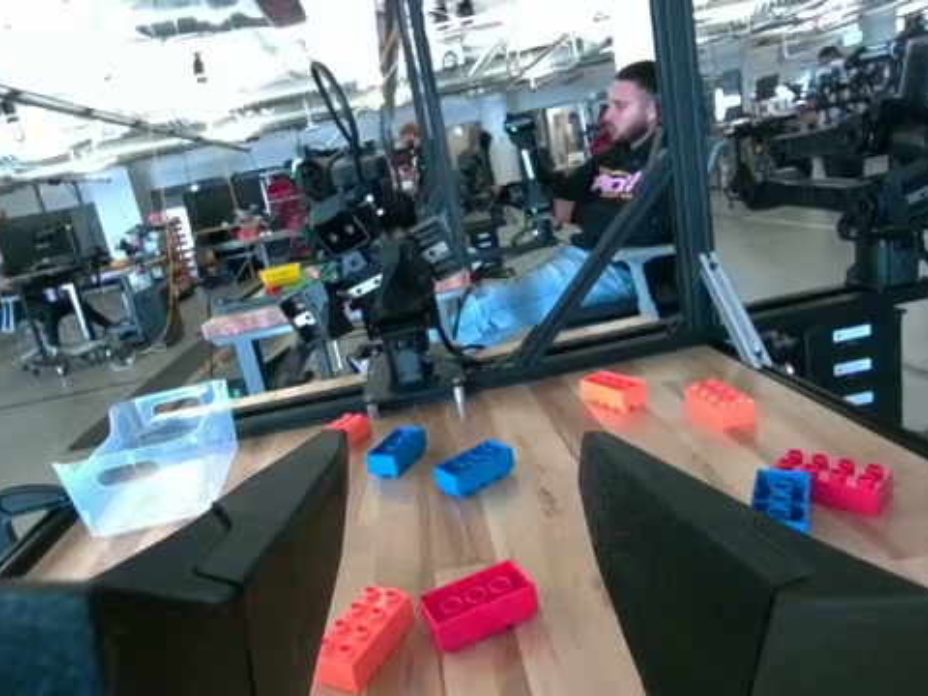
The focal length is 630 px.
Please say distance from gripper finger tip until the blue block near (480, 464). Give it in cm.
43.2cm

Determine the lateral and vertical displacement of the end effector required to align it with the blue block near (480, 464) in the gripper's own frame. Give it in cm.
4.1cm right / 21.5cm down

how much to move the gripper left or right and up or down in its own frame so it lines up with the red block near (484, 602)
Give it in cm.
2.8cm right / 20.4cm down

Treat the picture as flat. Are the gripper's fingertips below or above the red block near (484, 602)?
above

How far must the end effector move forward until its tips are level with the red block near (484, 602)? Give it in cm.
19.5cm

